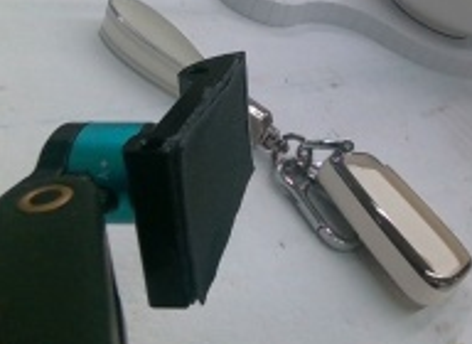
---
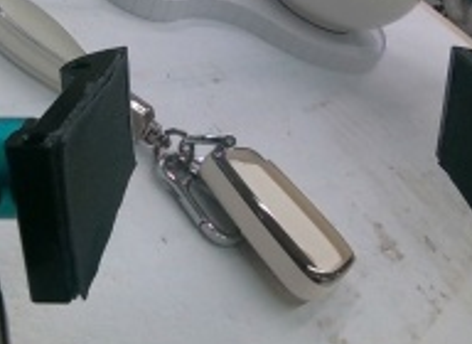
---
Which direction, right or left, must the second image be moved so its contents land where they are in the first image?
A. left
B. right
B
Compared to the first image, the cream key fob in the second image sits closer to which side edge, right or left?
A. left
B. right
A
